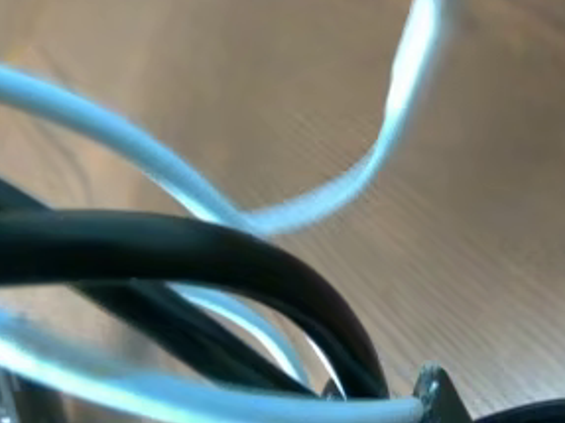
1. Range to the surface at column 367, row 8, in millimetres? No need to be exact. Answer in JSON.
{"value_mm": 350}
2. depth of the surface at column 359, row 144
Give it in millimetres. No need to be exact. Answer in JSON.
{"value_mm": 329}
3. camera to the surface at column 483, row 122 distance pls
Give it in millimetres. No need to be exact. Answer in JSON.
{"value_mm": 270}
